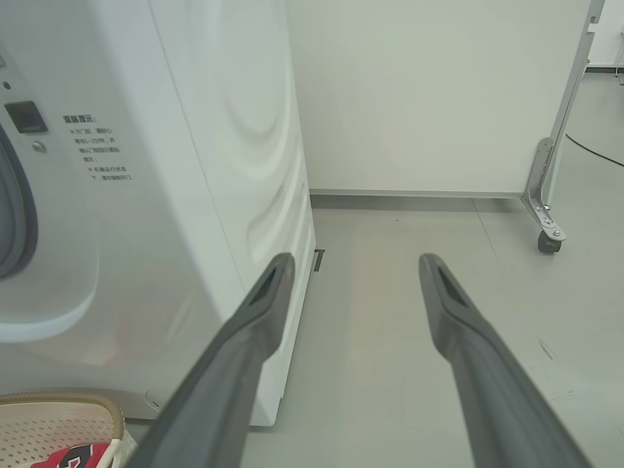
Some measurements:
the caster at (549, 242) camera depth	26.5 inches
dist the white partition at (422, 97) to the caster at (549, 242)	17.2 inches
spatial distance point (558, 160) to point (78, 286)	37.6 inches
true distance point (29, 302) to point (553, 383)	28.0 inches
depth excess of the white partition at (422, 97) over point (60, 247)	16.6 inches
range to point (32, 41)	7.1 inches
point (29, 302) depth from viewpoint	13.7 inches
